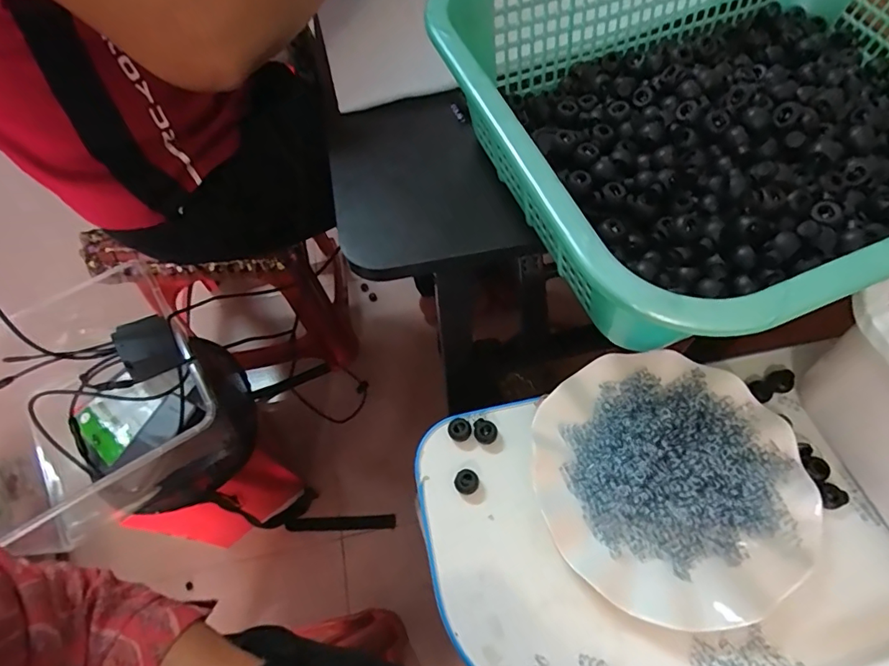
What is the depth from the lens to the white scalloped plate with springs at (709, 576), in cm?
34.5
